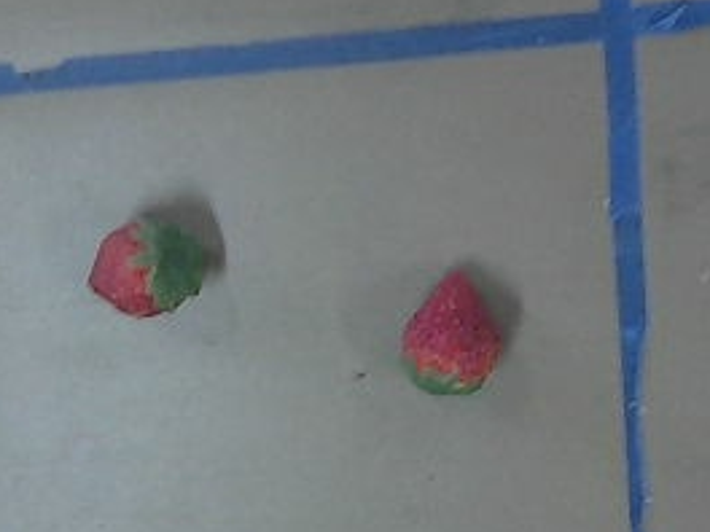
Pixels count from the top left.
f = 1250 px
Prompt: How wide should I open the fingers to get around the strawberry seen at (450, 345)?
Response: 3.4 cm

